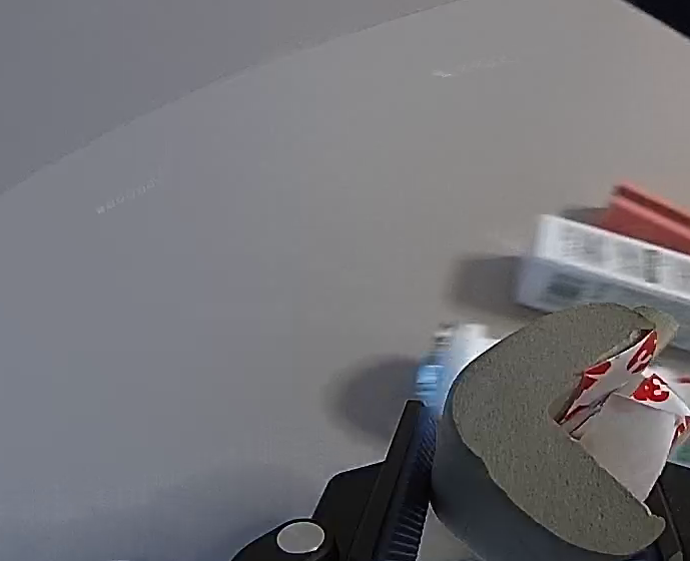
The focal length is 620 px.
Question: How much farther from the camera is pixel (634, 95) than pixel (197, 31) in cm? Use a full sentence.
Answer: The difference in camera distance, pixel (634, 95) minus pixel (197, 31), is 5.4 centimetres.

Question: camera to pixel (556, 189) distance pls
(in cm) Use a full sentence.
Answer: In this image, the depth of pixel (556, 189) is roughly 27.2 centimetres.

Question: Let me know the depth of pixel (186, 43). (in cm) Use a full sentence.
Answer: Pixel (186, 43) lies at roughly 27.7 centimetres from the camera.

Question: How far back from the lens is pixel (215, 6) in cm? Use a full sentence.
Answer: As far as I can tell, pixel (215, 6) is 27.3 centimetres from the camera.

